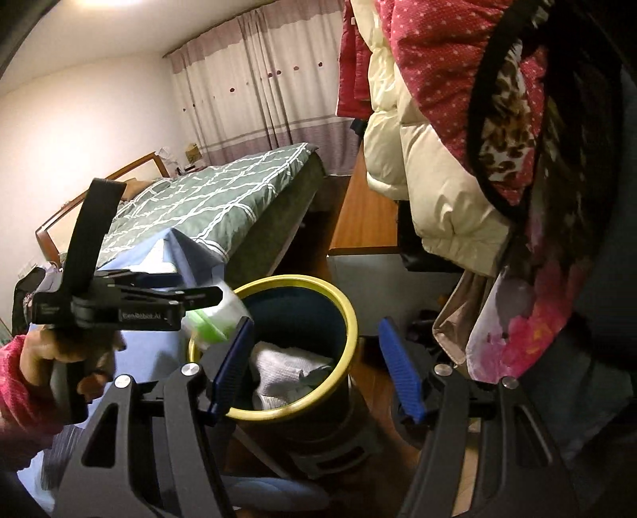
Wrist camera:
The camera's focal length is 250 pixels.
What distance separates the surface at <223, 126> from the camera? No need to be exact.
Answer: 275 cm.
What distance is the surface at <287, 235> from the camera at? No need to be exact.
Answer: 143 cm.
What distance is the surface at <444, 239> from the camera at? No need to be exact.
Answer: 19 cm.
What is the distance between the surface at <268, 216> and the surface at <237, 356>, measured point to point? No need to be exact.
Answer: 120 cm.
